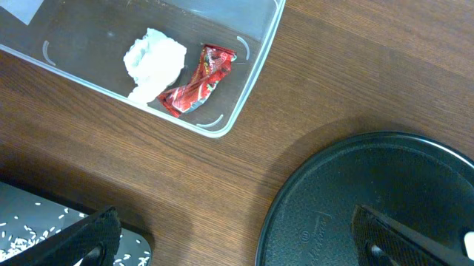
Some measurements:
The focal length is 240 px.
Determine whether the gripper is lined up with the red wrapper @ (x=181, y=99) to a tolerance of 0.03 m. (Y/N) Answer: N
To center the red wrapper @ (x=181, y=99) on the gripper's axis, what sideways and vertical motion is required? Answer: left by 0.068 m, then down by 0.020 m
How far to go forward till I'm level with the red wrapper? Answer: 0.214 m
